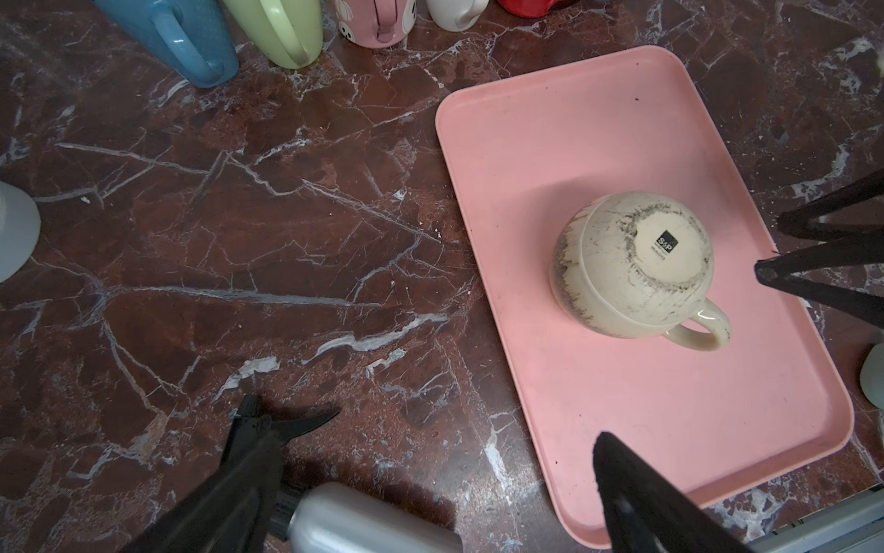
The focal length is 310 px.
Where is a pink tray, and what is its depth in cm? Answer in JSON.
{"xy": [557, 137], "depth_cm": 31.0}
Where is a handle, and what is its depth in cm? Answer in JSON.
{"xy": [710, 317], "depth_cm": 21.5}
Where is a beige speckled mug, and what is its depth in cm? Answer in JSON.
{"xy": [633, 263], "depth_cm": 19.4}
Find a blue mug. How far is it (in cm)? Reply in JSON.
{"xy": [179, 29], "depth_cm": 21.8}
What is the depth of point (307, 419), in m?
0.242
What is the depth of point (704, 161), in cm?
31.2
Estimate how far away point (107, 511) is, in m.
0.232
